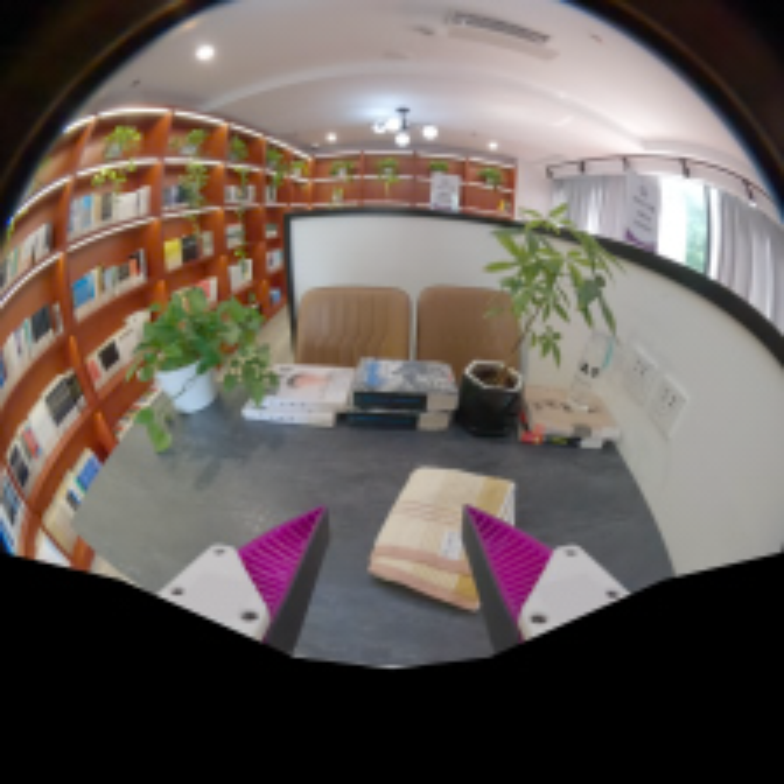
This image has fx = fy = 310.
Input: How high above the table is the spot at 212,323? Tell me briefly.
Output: It's 20.5 centimeters up.
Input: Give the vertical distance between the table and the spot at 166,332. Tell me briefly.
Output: Its height is 23.1 centimeters.
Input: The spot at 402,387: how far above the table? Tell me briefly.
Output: Its height is 8.1 centimeters.
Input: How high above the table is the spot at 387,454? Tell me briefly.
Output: Its height is 0.0 centimeters.
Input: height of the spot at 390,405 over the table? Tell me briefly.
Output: Its height is 5.0 centimeters.
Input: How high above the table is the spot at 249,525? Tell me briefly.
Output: It's 0.0 centimeters up.
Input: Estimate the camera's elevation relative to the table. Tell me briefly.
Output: The camera is at 40.8 centimeters.
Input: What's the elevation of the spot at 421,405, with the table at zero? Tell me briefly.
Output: It's 5.2 centimeters up.
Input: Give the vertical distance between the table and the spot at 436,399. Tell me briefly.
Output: It's 6.6 centimeters up.
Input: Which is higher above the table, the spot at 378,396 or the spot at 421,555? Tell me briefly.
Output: The spot at 378,396 is higher.
